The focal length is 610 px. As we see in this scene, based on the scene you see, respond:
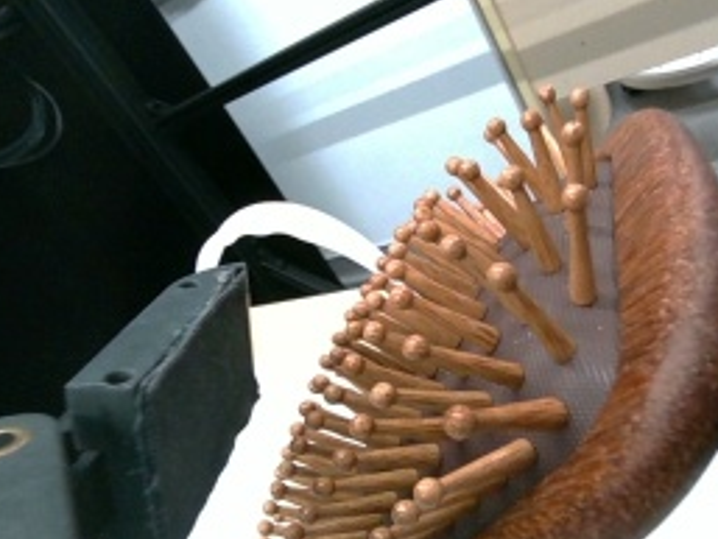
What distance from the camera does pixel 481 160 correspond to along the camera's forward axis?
1.431 m

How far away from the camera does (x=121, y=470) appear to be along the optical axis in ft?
0.238

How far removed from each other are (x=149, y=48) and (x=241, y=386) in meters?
1.395

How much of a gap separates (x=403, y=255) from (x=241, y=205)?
1474 millimetres

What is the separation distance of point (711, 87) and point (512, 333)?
184.6 cm

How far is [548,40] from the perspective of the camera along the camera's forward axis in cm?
121.2

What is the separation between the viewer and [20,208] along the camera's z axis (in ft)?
4.347

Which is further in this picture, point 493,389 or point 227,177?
point 227,177

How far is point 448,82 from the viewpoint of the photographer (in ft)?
4.376

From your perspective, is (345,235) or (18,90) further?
(18,90)

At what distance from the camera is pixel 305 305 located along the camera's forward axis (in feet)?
1.643

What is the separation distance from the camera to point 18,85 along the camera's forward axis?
52.47 inches

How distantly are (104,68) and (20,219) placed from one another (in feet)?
1.185

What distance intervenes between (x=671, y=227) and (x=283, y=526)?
0.065 meters

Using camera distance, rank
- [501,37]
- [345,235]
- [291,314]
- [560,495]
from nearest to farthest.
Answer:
[560,495], [345,235], [291,314], [501,37]

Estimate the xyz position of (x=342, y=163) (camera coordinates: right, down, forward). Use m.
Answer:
(-0.040, -0.279, 1.603)

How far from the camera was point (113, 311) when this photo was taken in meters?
1.446

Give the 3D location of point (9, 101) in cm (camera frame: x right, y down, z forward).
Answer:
(-72.5, -35.1, 132.5)

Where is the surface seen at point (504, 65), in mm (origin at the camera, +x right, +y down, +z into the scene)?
(311, -435, 1265)

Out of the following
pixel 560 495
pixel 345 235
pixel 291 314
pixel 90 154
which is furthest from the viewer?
pixel 90 154

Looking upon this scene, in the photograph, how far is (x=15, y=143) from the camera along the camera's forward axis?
1327 mm

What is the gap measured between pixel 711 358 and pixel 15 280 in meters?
1.463

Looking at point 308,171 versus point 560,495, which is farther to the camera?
point 308,171
